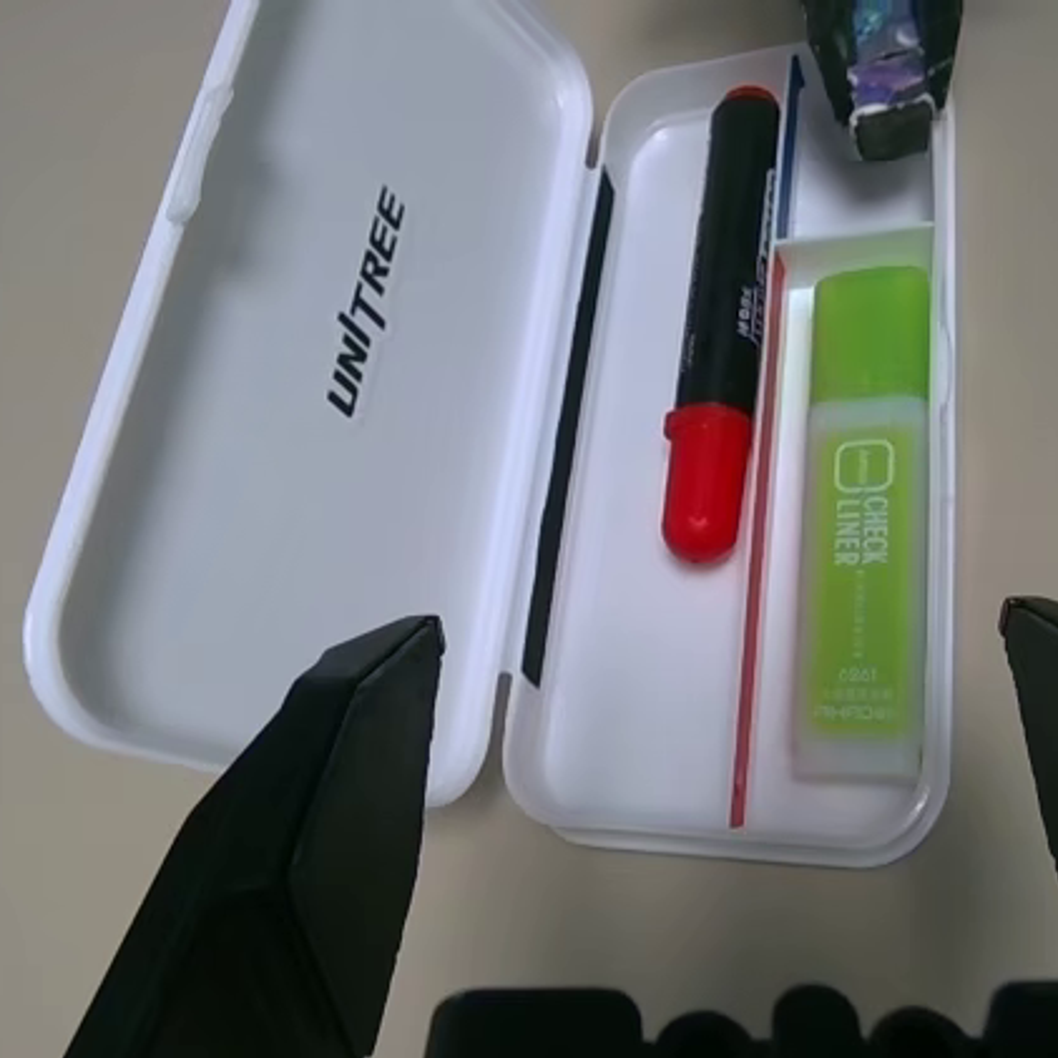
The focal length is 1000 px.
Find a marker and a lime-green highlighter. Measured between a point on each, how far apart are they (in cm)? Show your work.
Marker: at (714, 400), depth ≈ 21.6 cm
Lime-green highlighter: at (865, 508), depth ≈ 20.0 cm
Offset across the image ≈ 3.9 cm
Depth offset = 21.6 − 20.0 = 1.6 cm
Total distance = √(offset across the image² + depth offset²) = √(3.9² + 1.6²) = 4.2 cm
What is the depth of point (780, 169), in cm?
24.3
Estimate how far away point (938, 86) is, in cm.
21.5
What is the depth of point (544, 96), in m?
0.250
